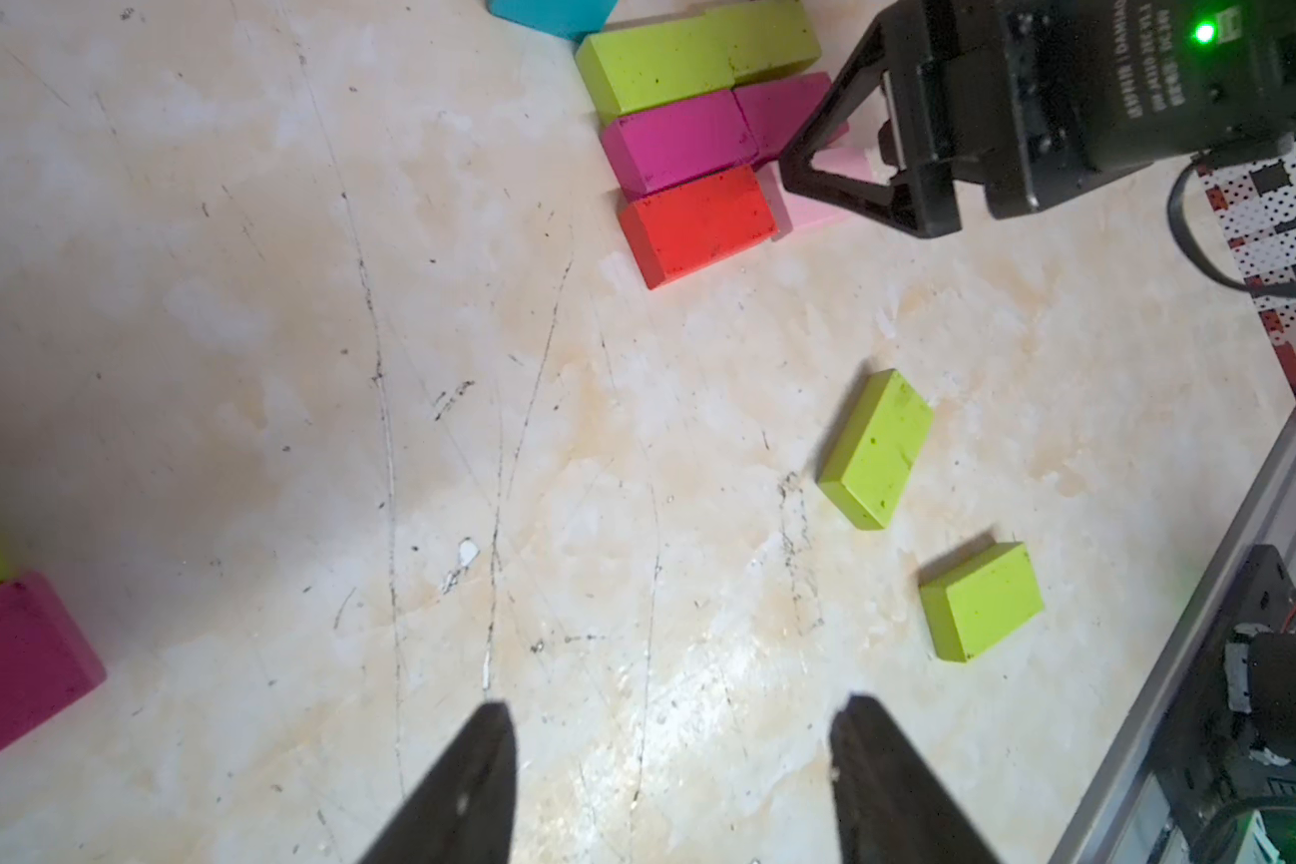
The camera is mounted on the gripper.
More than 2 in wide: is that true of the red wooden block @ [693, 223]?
no
